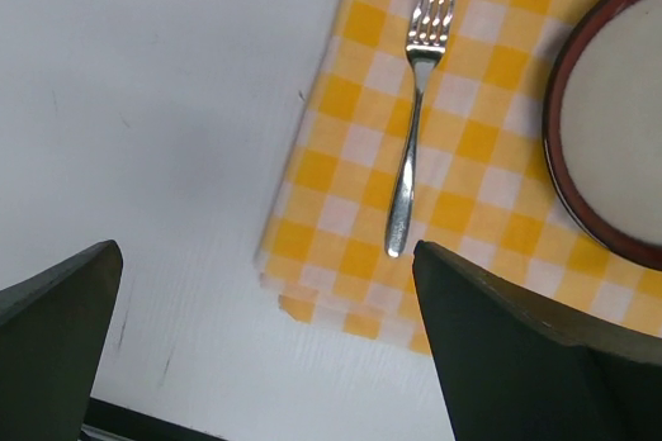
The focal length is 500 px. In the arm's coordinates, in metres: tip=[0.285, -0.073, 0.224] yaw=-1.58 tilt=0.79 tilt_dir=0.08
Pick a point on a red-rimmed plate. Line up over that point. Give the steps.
Red-rimmed plate: pixel (610, 89)
Where the gripper would land: (295, 192)
Error right in the picture ≈ 0.206 m
Error up in the picture ≈ 0.069 m
Picture right, in the arm's axes = (cos(yaw), sin(yaw)) = (cos(-1.58), sin(-1.58)) = (-0.009, -1.000)
Picture up, in the arm's axes = (-sin(yaw), cos(yaw)) = (1.000, -0.009)
Move = error right × picture right + error up × picture up = 0.206 × (-0.009, -1.000) + 0.069 × (1.000, -0.009) = (0.067, -0.207) m
Goal = tip + move = (0.285, -0.073) + (0.067, -0.207) = (0.352, -0.280) m
Length of the move = √(0.067² + (-0.207)²) = 0.218 m
Already lined up (within 0.02 m)? 0.218 ≥ 0.02, so no
